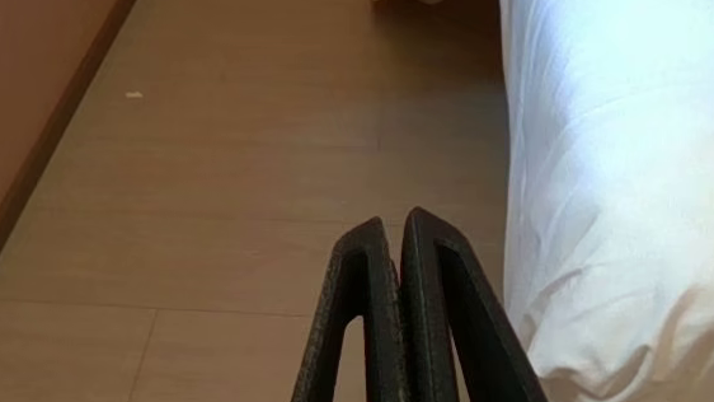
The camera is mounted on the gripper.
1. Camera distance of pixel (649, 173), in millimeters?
465
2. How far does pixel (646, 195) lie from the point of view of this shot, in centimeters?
45.5
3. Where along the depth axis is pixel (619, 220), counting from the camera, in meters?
0.452
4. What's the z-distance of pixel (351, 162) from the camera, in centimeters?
141.8
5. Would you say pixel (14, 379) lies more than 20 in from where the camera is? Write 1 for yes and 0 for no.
1
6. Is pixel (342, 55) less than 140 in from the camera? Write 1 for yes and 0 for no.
1
